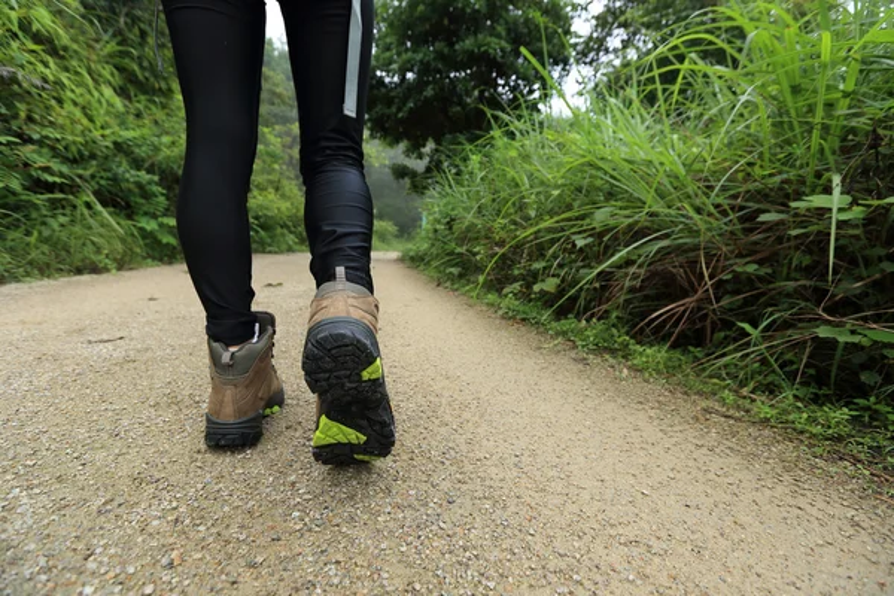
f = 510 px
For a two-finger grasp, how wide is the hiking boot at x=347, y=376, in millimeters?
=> 86 mm
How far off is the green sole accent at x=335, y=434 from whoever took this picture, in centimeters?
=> 55.9 cm
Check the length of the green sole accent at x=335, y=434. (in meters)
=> 0.056 m
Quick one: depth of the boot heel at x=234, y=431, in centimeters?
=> 68.2 cm
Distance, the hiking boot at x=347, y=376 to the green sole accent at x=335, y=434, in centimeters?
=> 7.6 cm
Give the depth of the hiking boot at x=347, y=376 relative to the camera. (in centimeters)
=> 53.0 cm
